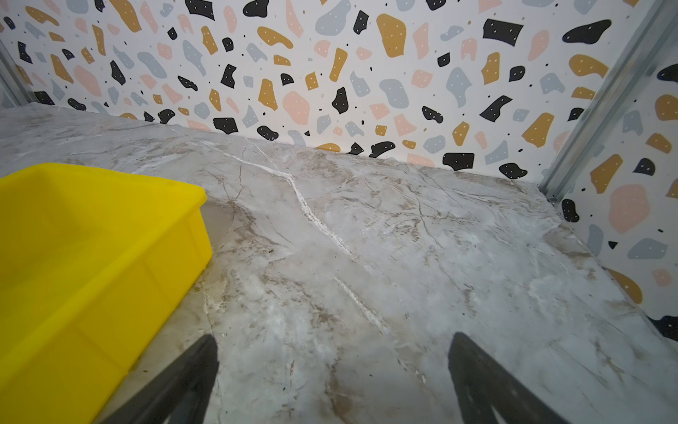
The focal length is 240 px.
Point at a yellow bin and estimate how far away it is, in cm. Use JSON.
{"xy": [92, 239], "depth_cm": 25.6}
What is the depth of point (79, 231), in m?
0.256
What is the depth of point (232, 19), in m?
0.412
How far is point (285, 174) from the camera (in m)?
0.398
